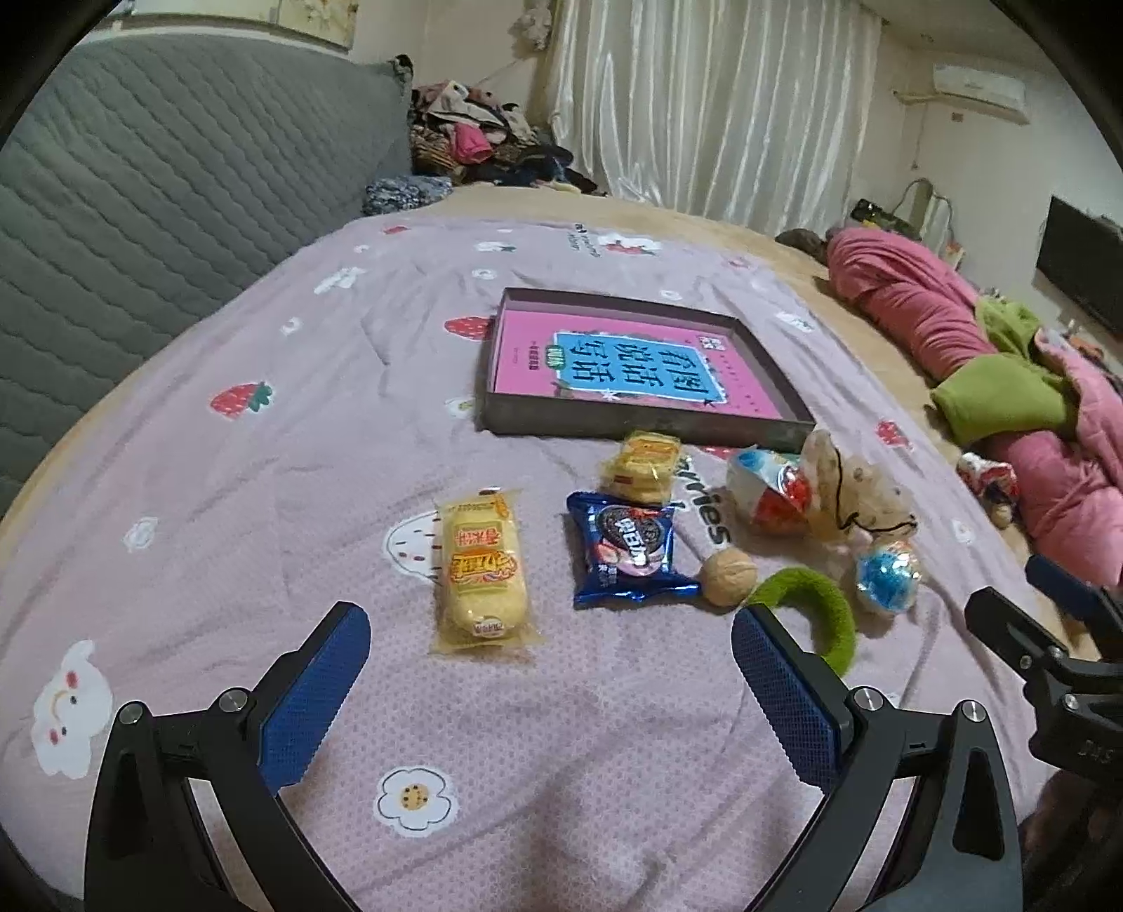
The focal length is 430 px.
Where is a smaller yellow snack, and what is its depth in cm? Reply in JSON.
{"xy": [641, 473], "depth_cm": 26.3}
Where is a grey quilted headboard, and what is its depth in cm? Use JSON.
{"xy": [247, 172], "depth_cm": 48.9}
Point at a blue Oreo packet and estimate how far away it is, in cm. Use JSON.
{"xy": [629, 539], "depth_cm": 24.4}
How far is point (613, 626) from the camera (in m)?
0.222
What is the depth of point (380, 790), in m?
0.142
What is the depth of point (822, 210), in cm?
220.1
